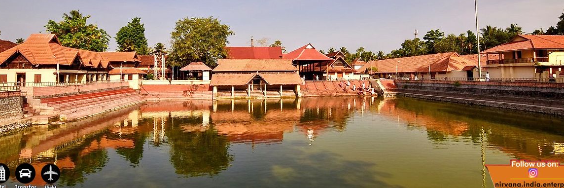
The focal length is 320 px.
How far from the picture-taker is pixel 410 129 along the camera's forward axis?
2344cm

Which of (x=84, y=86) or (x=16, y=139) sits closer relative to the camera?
(x=16, y=139)

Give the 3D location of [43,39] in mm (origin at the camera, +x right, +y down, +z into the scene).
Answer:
(-26533, -6024, 35496)

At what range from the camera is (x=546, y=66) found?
3408 centimetres

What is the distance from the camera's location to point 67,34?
49998 millimetres

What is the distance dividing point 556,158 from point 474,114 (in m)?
15.5

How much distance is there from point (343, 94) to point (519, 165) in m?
42.0

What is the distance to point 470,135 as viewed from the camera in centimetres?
2059

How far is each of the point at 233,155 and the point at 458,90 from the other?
3335cm

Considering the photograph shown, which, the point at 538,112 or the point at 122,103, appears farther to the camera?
the point at 122,103

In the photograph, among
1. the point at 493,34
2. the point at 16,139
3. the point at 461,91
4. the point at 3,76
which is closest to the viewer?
the point at 16,139

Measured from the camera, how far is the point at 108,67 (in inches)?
1827

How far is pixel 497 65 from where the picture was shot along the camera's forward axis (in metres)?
39.0

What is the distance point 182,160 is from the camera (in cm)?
1561

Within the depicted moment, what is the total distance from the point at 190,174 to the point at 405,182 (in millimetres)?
8597

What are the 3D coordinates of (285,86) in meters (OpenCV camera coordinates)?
(0.59, -1.18, 51.31)

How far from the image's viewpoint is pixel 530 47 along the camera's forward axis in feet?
112

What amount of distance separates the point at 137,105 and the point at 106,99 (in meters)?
6.78

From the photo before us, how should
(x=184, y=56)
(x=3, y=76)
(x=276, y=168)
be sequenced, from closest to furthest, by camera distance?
(x=276, y=168) → (x=3, y=76) → (x=184, y=56)

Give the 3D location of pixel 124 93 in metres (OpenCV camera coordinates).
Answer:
(-19.57, -0.06, 39.88)

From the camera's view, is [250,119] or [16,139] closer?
[16,139]

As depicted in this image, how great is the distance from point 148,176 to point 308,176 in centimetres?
655

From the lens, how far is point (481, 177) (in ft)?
41.5
